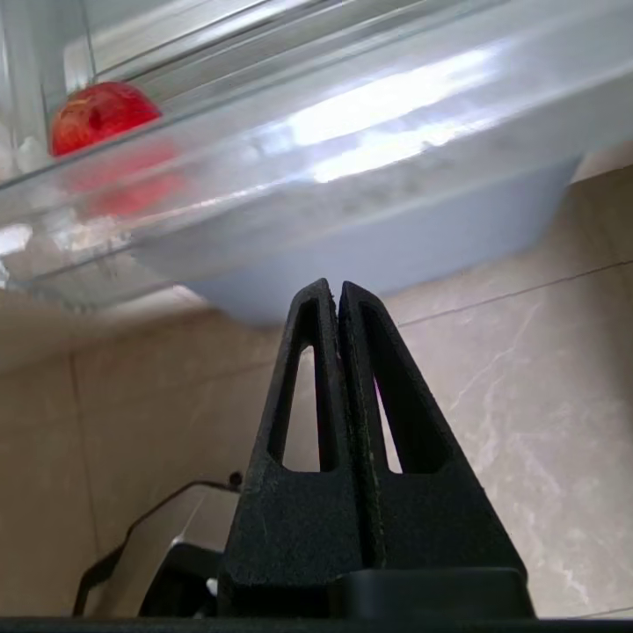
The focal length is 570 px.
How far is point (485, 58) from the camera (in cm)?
25.8
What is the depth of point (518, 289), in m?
1.15
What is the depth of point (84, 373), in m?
1.35
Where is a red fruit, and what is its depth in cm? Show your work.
Pixel: (107, 108)
Endpoints: (51, 130), (143, 96)
Span in pixels = √((143 - 51)² + (130 - 96)²) = 98 px
Actual span ≈ 6.0 cm
Depth = focal length × actual span / span in pixels = 570 × 6.0 / 98 = 34.9 cm
